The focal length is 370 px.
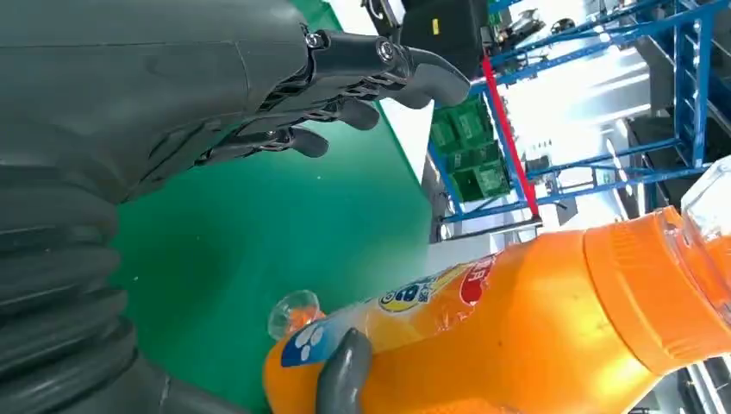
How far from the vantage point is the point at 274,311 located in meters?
0.408

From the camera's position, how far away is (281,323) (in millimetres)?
408

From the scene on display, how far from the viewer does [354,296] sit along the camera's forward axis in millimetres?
552

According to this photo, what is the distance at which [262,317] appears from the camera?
1.289 ft

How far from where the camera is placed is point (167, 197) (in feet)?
1.088
